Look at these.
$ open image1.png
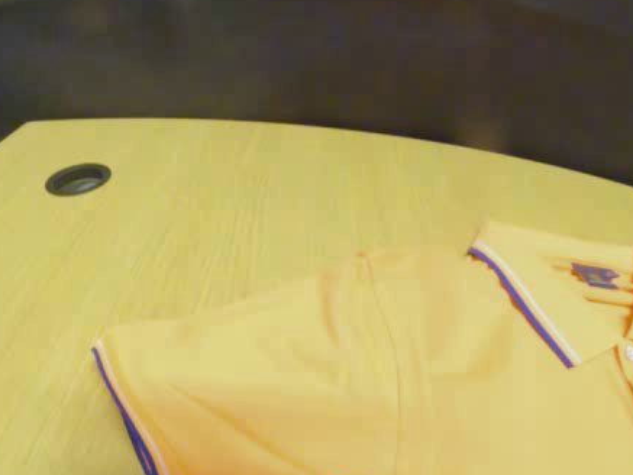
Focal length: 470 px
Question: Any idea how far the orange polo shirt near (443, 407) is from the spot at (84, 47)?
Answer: The distance is about 0.526 m.

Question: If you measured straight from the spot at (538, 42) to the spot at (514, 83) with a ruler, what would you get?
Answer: Roughly 0.064 m in a straight line.

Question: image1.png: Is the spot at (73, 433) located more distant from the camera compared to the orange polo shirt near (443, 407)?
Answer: No.

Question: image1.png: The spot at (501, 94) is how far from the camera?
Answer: The spot at (501, 94) sits about 0.472 m away.

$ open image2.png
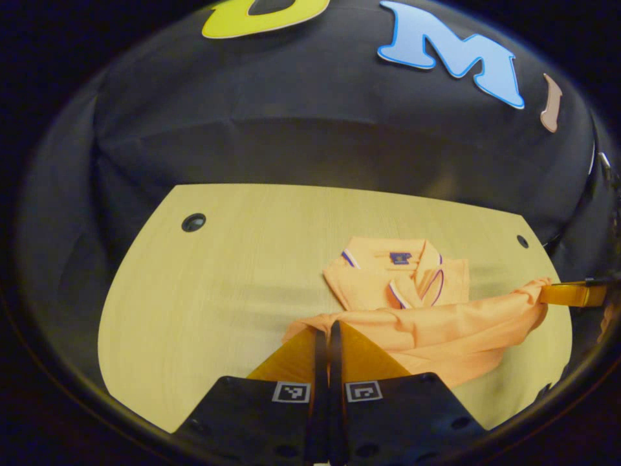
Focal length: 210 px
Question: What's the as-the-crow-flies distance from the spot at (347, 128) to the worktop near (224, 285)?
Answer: Around 0.438 m.

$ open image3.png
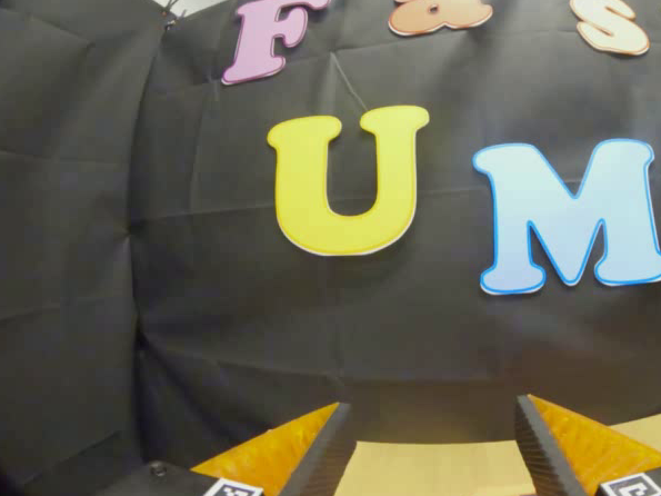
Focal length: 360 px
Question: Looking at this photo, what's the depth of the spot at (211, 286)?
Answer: I'd say 0.857 m.

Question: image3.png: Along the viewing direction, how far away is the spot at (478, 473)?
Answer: I'd estimate 0.514 m.

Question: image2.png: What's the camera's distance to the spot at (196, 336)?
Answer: About 0.238 m from the camera.

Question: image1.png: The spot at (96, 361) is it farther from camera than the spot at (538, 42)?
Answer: No.

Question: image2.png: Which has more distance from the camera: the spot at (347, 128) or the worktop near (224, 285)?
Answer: The spot at (347, 128) is deeper.

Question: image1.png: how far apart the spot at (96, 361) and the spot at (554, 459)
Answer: 0.226 m or so.

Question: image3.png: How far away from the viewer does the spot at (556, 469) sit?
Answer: I'd say 0.072 m.

